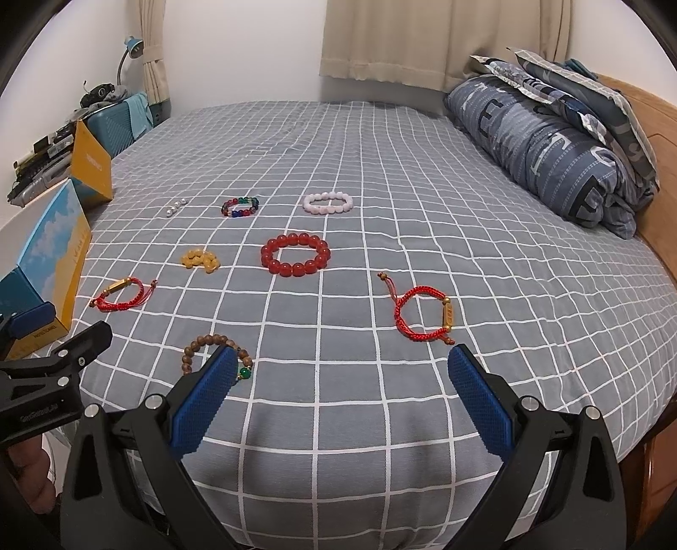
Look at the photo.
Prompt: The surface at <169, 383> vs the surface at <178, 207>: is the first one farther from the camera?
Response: No.

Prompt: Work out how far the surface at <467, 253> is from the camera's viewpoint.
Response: 12.7 inches.

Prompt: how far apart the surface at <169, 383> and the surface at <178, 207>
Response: 12.9 inches.

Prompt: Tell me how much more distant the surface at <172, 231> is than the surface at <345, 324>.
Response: 3.4 inches.

